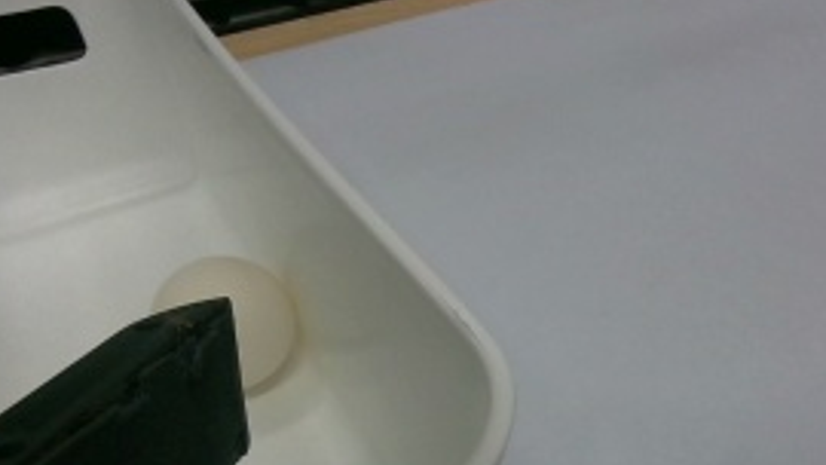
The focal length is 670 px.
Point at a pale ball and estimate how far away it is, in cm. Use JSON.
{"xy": [261, 310], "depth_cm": 19.8}
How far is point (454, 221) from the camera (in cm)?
27.5
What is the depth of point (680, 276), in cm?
25.0
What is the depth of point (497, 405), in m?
0.090
